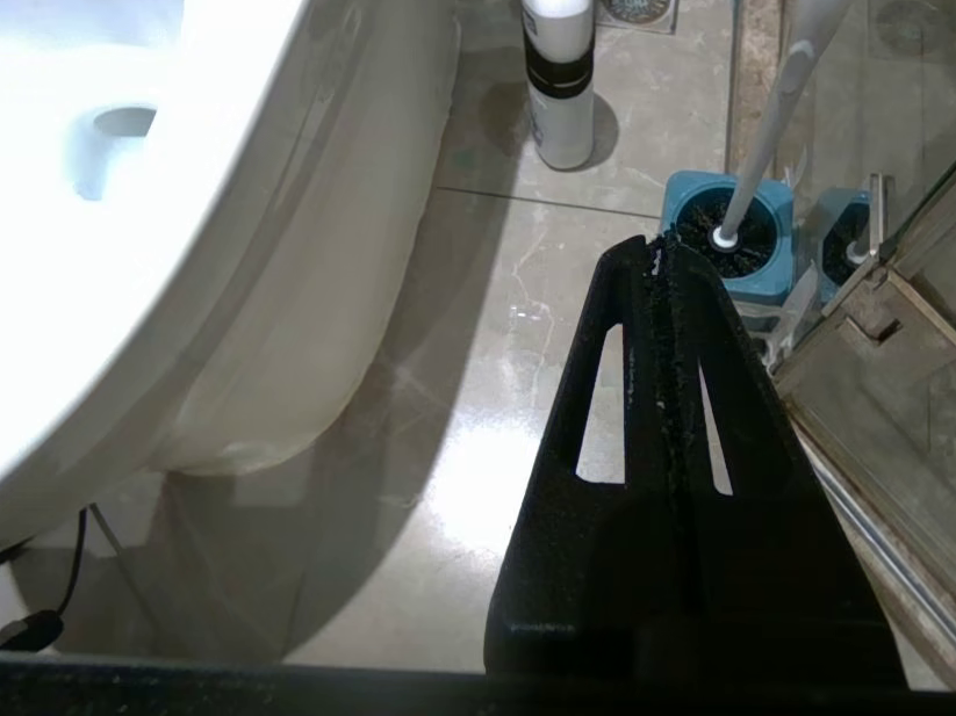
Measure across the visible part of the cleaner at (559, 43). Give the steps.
True size ≈ 6.0 cm
Opposite edges: (523, 45), (593, 42)
Apparent size = sqrt((593 - 523)^2 + (45 - 42)^2) = 70 px
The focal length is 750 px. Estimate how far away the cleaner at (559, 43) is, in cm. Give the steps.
Depth = focal length * true size / apparent size = 750 * 6.0 / 70 = 64.3 cm
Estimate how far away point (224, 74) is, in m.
0.361
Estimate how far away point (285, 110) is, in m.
0.376
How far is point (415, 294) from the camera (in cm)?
76.0
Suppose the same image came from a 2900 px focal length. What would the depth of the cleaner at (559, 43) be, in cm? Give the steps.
Depth = focal length * true size / apparent size = 2900 * 6.0 / 70 = 248.6 cm
